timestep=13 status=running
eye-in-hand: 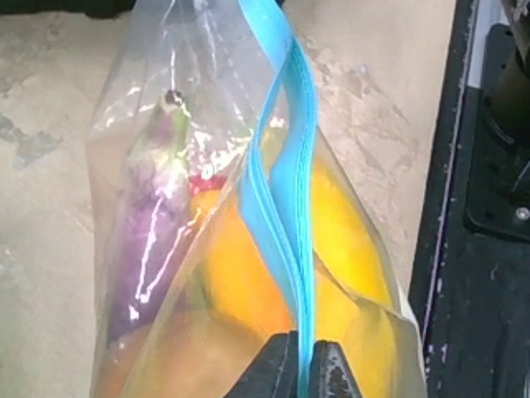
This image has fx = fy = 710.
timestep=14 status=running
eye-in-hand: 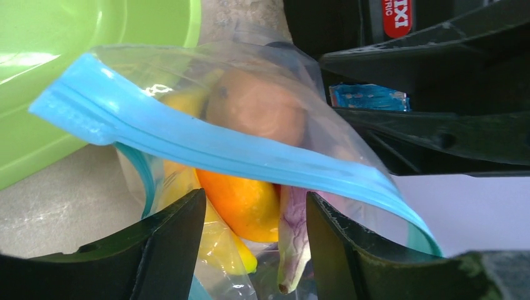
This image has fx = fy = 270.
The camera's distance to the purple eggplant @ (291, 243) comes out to 16.5 centimeters.
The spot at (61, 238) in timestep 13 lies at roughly 42.7 centimeters from the camera.
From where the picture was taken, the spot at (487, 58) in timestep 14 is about 14.3 centimeters away.
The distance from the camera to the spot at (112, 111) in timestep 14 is 8.7 centimeters.
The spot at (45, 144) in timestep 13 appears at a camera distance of 46.5 centimeters.
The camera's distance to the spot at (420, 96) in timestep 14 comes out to 18.7 centimeters.
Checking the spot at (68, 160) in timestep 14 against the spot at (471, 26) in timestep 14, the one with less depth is the spot at (471, 26) in timestep 14.
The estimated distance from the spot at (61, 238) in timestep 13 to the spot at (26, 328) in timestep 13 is 5.8 centimeters.
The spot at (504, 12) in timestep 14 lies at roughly 13.0 centimeters from the camera.
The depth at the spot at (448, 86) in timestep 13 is 52.8 centimeters.
